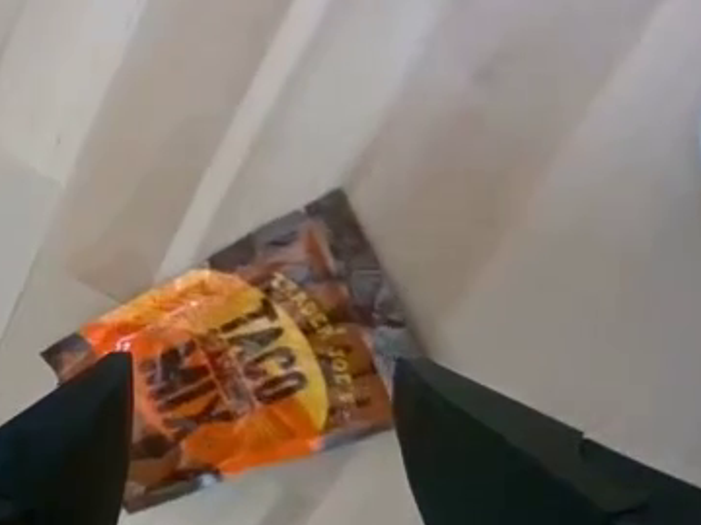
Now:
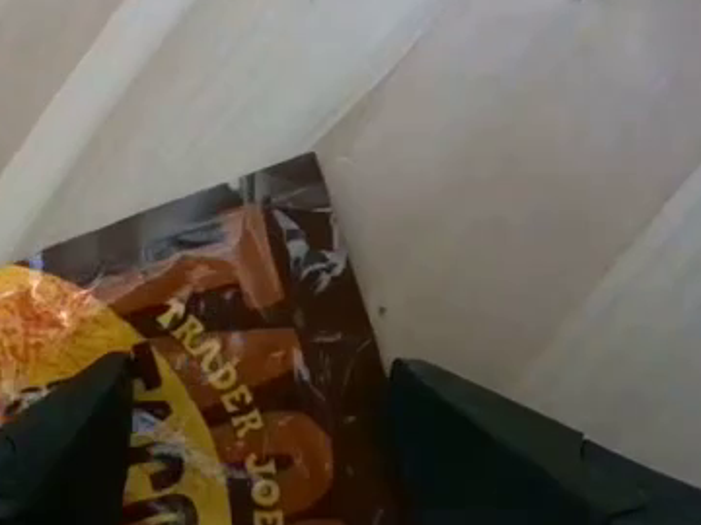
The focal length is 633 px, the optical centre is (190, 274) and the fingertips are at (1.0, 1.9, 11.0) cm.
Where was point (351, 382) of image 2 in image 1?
[380, 298]
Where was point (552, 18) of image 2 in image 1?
[459, 94]
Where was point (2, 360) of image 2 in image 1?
[197, 317]
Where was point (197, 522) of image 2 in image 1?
[307, 382]
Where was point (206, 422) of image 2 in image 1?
[303, 334]
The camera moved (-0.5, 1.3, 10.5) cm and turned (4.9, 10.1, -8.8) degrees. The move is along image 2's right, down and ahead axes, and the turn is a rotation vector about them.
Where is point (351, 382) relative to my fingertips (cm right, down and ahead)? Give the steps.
Match in image 1: (380, 298)
Lens distortion: small
Corrected for the turn = (380, 298) rotated by (-4.9, -10.1, 8.8) degrees = (255, 370)
Shift in x = 255 - 351 = -96 px
Pixels from centre = 255 - 190 = 65 px
Depth = (focal length · move right - pixels from centre · move ahead) / shift = (633 · (-0.5) - 65 · 10.5) / (-96) = (-316.5 - 682.5) / (-96) = -999 / (-96) = 10.4 cm
Right of the camera = (x - centre x) · depth / focal length = (351 - 190) · 10.4 / 633 = 2.6 cm
Down from the camera = (y - centre y) · depth / focal length = (382 - 274) · 10.4 / 633 = 1.8 cm
Offset = (right, down, depth) - fingertips = (2.6, 1.8, 10.4) - (1.0, 1.9, 11.0) = (1.6, -0.1, -0.6) cm
Would the fingertips close on that exact spot? yes
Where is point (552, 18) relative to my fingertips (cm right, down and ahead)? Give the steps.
Match in image 1: (459, 94)
Lens distortion: small
Corrected for the turn = (459, 94) rotated by (-4.9, -10.1, 8.8) degrees = (350, 191)
Shift in x = 350 - 552 = -202 px
Pixels from centre = 350 - 190 = 160 px
Depth = (focal length · move right - pixels from centre · move ahead) / shift = (633 · (-0.5) - 160 · 10.5) / (-202) = (-316.5 - 1680) / (-202) = -1996.5 / (-202) = 9.9 cm
Right of the camera = (x - centre x) · depth / focal length = (552 - 190) · 9.9 / 633 = 5.7 cm
Down from the camera = (y - centre y) · depth / focal length = (18 - 274) · 9.9 / 633 = -4.0 cm
Offset = (right, down, depth) - fingertips = (5.7, -4.0, 9.9) - (1.0, 1.9, 11.0) = (4.7, -5.9, -1.1) cm
Would the fingertips close on that exact spot? no
